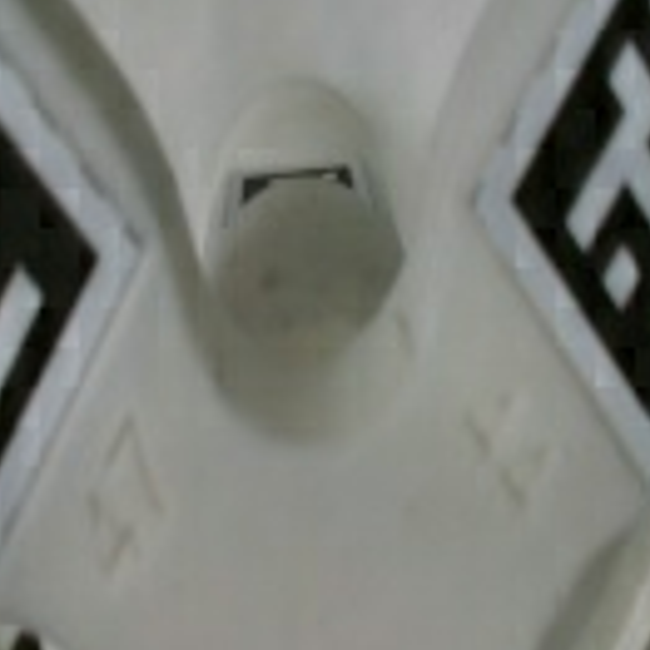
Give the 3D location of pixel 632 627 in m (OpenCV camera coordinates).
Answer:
(0.075, 0.042, 0.193)

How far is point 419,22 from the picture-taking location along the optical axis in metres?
0.175

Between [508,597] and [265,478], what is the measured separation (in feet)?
0.085

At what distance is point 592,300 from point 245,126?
112 mm

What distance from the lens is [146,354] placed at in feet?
0.241

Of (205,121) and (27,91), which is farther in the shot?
(205,121)

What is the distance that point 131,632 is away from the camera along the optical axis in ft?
0.258

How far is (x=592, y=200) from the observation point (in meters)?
0.073

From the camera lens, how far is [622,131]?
72mm

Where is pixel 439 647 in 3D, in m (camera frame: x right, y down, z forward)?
(0.012, 0.019, 0.081)

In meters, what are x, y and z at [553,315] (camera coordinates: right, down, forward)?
(0.022, -0.001, 0.075)

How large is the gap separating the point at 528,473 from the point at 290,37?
10.9 cm

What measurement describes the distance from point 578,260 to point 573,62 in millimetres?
11

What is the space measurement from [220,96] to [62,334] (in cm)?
10.7

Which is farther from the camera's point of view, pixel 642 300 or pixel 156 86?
pixel 156 86

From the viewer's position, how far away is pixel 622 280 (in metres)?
0.074

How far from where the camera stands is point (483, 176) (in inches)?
2.84

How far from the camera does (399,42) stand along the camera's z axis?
0.176 metres

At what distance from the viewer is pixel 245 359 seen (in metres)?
0.079
